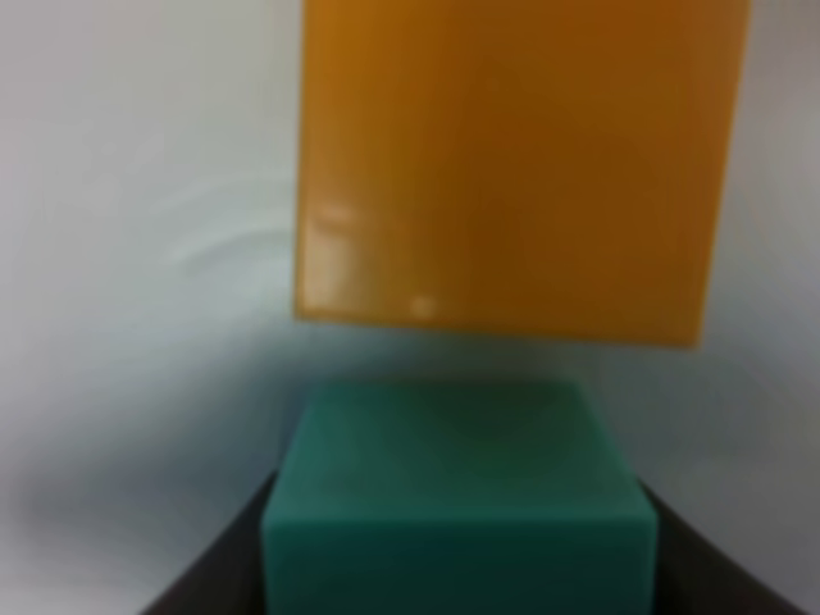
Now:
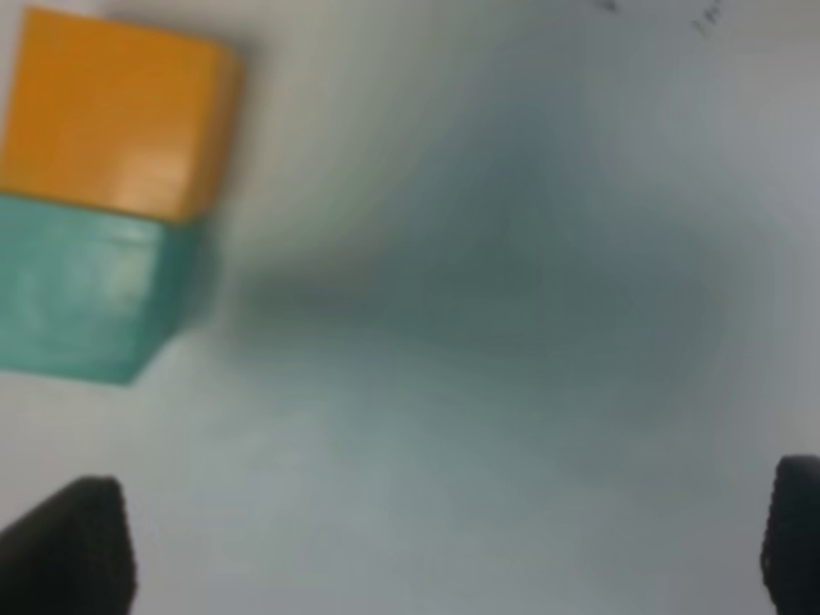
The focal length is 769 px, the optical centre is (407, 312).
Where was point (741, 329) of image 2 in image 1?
out of view
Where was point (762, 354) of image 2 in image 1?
out of view
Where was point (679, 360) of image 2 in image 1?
out of view
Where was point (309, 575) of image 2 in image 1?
out of view
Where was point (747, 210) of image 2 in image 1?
out of view
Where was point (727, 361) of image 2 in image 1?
out of view
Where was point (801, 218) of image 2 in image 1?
out of view
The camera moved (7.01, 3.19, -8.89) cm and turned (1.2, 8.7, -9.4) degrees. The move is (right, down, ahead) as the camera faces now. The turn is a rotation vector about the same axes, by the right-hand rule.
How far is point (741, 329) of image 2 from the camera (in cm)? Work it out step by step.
Match in image 1: out of view, so can't triangulate
Estimated depth: about 19.5 cm
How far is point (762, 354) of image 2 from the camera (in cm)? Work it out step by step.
Match in image 1: out of view, so can't triangulate
Estimated depth: about 19.7 cm
